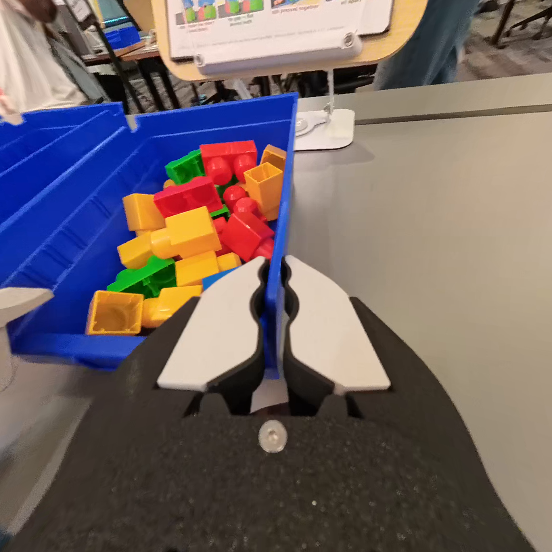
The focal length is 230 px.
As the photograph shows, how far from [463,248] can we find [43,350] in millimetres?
353

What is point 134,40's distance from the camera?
7.077 ft

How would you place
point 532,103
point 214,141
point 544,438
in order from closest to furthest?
1. point 544,438
2. point 214,141
3. point 532,103

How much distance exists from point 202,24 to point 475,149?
404 millimetres

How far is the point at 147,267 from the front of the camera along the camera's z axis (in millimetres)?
220

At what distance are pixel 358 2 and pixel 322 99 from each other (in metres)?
0.301

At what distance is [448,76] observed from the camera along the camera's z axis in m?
0.892

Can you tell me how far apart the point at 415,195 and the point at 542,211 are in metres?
0.117

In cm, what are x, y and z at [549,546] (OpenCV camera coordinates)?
(13.1, 12.9, 11.1)

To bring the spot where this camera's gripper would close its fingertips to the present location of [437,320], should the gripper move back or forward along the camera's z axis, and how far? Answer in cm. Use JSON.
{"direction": "forward", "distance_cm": 4.2}

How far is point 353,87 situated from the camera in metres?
1.529

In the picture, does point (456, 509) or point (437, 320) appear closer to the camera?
point (456, 509)

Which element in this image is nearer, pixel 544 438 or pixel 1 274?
pixel 544 438

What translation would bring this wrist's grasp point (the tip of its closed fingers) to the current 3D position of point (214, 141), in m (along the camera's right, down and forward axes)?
(-0.080, -0.166, 0.160)

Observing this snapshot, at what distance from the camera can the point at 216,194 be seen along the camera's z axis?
245 millimetres

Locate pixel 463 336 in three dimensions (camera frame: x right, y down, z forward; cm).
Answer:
(14.1, 4.6, 17.5)

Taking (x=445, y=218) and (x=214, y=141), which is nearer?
(x=445, y=218)

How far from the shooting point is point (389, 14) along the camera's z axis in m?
0.254

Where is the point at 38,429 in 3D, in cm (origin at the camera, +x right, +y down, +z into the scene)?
(-18.2, 11.8, 17.8)

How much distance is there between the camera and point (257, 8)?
0.282 m

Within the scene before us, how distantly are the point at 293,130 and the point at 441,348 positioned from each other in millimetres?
215

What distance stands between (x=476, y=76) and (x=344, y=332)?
141.53 inches

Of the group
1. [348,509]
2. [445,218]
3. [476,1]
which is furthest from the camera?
[476,1]

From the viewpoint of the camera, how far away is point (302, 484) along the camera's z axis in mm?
43

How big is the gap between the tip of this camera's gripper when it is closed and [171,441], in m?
0.107

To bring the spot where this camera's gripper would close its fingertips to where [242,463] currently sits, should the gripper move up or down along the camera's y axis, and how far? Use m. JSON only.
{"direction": "down", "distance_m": 0.046}

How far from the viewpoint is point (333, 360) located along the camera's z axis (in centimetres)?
6.9
